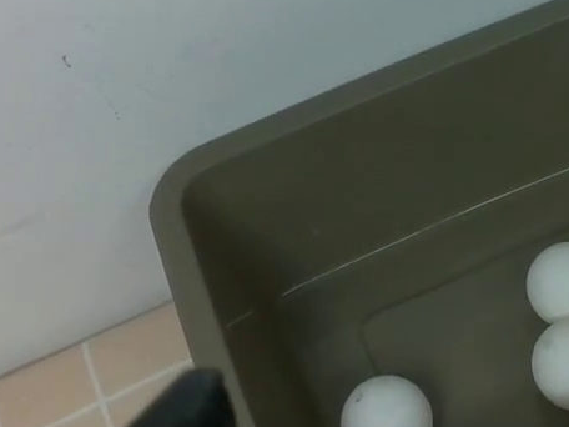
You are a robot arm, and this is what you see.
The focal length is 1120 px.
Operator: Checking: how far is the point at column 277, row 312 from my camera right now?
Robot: Roughly 558 millimeters.
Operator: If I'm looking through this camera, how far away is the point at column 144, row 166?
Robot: Roughly 511 millimeters.
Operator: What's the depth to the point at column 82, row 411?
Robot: Roughly 558 millimeters.
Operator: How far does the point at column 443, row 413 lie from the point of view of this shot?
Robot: Roughly 514 millimeters.
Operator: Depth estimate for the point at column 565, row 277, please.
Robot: Roughly 502 millimeters.
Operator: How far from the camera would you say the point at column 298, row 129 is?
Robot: Roughly 502 millimeters.
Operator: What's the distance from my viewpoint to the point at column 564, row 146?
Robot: Roughly 566 millimeters.
